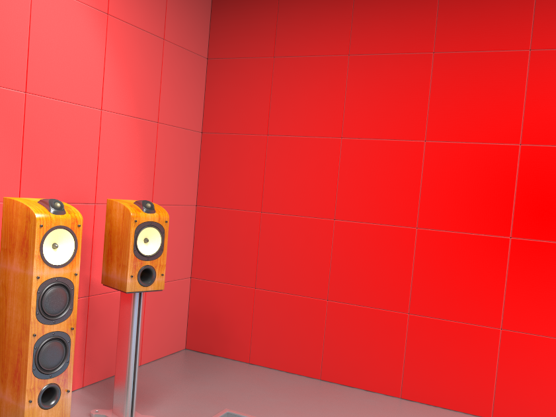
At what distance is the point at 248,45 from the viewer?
385 cm

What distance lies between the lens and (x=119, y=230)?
2657 mm

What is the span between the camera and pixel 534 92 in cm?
314

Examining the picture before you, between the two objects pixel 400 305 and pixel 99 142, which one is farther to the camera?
pixel 400 305

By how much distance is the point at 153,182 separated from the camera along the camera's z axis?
3547 millimetres

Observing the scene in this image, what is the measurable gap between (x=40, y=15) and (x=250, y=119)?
1.51m

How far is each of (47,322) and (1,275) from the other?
0.88ft

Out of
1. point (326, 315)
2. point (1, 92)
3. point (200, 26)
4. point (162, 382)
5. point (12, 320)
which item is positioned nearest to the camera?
point (12, 320)

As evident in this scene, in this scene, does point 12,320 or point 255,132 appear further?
point 255,132

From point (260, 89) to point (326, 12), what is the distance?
63 cm

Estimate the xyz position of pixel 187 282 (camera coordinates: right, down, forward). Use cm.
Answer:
(-62, 51, 399)

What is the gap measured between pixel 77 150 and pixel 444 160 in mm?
1989

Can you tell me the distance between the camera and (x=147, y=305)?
142 inches

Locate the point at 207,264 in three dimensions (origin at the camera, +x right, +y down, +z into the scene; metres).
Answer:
(-0.48, 0.38, 3.97)

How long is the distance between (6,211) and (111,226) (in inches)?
22.1

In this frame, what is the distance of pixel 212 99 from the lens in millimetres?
3963

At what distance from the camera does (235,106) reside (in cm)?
389

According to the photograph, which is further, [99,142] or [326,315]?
[326,315]

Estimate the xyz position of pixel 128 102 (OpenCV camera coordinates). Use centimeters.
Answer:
(-84, -60, 328)

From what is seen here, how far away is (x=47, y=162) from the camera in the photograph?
278 cm

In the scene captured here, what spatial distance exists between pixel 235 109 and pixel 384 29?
107cm

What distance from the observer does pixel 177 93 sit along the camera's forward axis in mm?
3698

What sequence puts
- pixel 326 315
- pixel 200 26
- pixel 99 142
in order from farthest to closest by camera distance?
pixel 200 26 > pixel 326 315 > pixel 99 142
